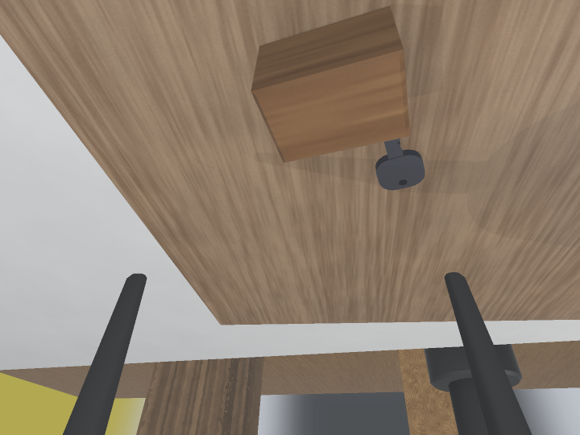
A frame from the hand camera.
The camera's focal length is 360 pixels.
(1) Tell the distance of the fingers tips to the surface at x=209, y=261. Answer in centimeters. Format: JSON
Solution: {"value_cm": 13.4}
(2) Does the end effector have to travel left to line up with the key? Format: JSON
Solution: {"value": false}
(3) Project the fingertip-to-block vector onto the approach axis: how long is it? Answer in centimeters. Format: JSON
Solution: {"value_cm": 3.3}
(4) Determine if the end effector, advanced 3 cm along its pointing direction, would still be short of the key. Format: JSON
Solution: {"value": true}
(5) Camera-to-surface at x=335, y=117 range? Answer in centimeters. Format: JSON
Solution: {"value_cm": 11.1}
